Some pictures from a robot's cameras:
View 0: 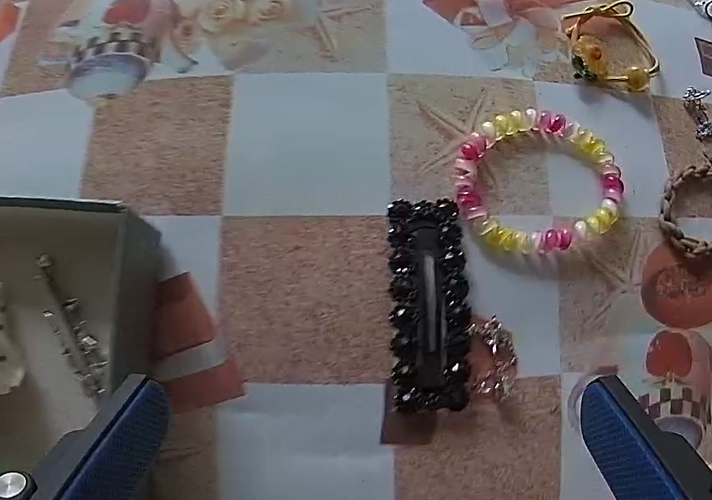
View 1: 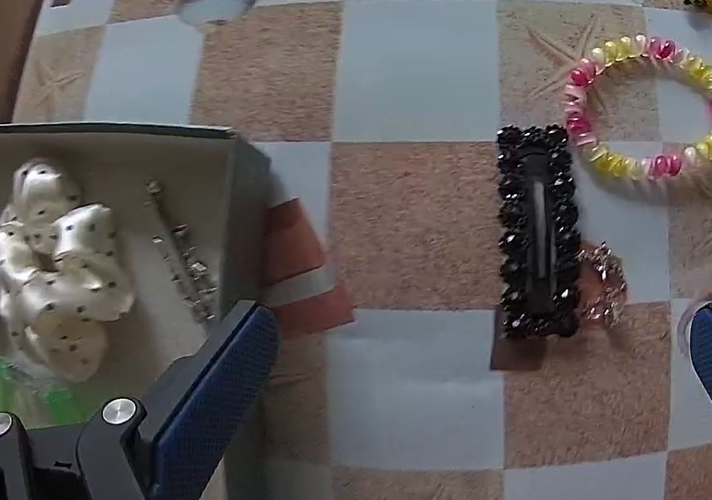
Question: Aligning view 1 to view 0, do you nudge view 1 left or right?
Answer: left

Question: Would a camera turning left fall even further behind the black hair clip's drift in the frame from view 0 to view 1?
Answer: yes

